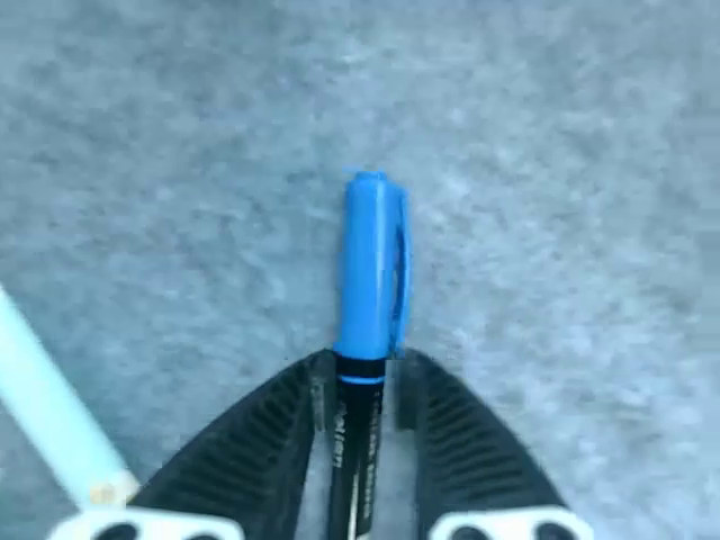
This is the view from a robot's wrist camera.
What's the depth to the blue pen seen at (370, 264)?
(A) 11.4 centimetres (B) 6.6 centimetres (C) 3.9 centimetres
(A)
how far is the blue pen seen at (370, 264) from pixel (345, 394) in real life
(A) 1.6 centimetres (B) 5.6 centimetres (C) 3.0 centimetres
(C)
Depth to pixel (578, 419), please.
(A) 12.4 centimetres (B) 6.3 centimetres (C) 24.6 centimetres (D) 48.8 centimetres
(A)
how far is pixel (374, 79) from pixel (461, 257) in real life
(A) 4.7 centimetres (B) 2.2 centimetres
(A)
